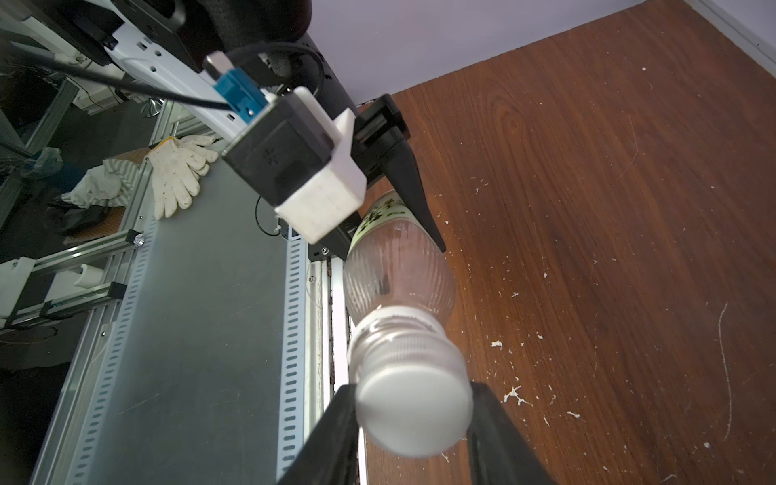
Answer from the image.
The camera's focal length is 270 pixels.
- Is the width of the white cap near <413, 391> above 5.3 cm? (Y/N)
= N
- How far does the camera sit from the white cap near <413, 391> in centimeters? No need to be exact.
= 8
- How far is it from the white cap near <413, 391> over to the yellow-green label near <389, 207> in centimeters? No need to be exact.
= 11
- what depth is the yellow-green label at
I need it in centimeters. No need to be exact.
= 17
